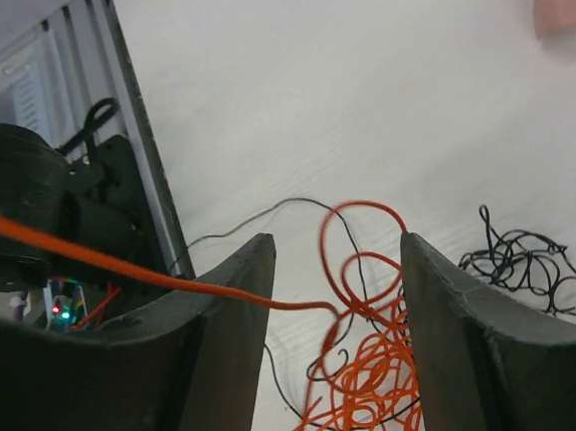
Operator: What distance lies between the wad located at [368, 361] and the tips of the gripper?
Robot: around 14.6 centimeters
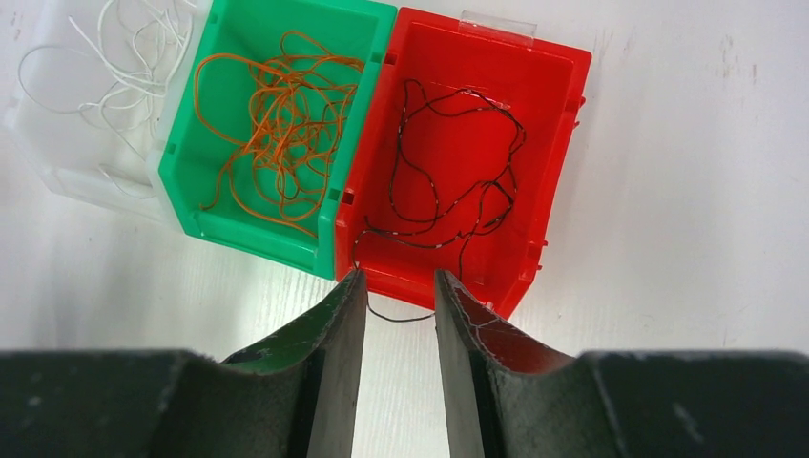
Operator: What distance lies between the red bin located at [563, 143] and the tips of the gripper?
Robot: around 14.8 centimeters
